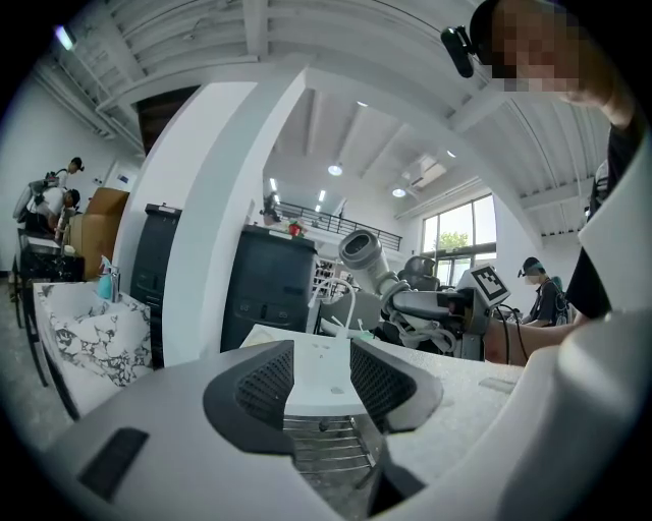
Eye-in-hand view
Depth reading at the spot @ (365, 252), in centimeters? roughly 24 cm
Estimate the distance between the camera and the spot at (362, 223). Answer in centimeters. roughly 678 cm
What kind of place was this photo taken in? It was taken in a large indoor workspace with white walls, a high beamed ceiling and an upper level with a railing.
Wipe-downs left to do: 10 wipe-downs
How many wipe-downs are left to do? There are 10 wipe-downs left to do.
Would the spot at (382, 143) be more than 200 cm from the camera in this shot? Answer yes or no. yes
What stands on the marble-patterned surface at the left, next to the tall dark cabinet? A spray bottle with a bluish body is on the marble-patterned surface.
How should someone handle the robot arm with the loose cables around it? Move it slowly and keep the cables clear so they don't get snagged or pulled.
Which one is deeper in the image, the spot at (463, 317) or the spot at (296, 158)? the spot at (296, 158)
